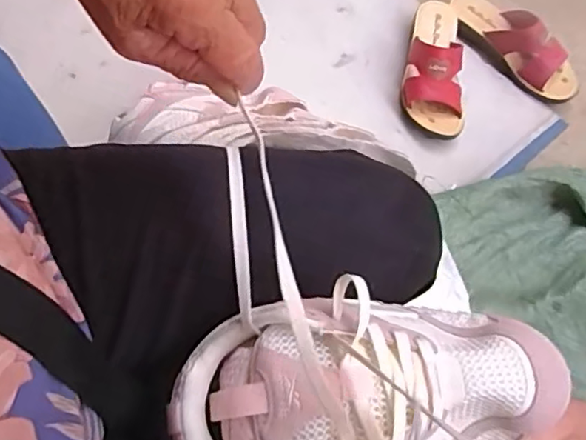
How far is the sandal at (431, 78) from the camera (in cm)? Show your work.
Edges: (432, 0), (432, 135)
True size ≈ 19.6 cm
Size in the image = 135 - 0 = 135 px
Focal length ≈ 590 px
Distance from the camera = focal length × true size / size in the image = 590 × 19.6 / 135 = 85.7 cm
